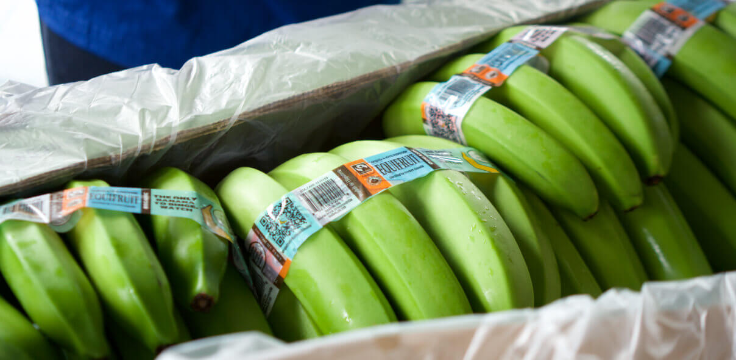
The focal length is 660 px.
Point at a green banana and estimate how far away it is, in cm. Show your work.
Position in the image: (508, 148)
Endpoints: (399, 95), (596, 191)
Apparent size = √((596 - 399)² + (191 - 95)²) = 219 px
Actual size ≈ 17.6 cm
Distance from the camera = focal length · actual size / apparent size = 660 · 17.6 / 219 = 53.0 cm
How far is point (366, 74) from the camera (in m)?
0.58
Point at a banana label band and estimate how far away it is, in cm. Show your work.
Position in the image: (332, 207)
Endpoints: (236, 264), (474, 149)
Apparent size = √((474 - 236)² + (264 - 149)²) = 264 px
Actual size ≈ 18.0 cm
Distance from the camera = focal length · actual size / apparent size = 660 · 18.0 / 264 = 45.0 cm
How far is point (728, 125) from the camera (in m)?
0.67
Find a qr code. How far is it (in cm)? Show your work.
Position in the image: (282, 221)
Endpoints: (266, 236), (297, 208)
Apparent size = √((297 - 266)² + (236 - 208)²) = 42 px
Actual size ≈ 2.8 cm
Distance from the camera = focal length · actual size / apparent size = 660 · 2.8 / 42 = 44.0 cm
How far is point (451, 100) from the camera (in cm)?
56.3
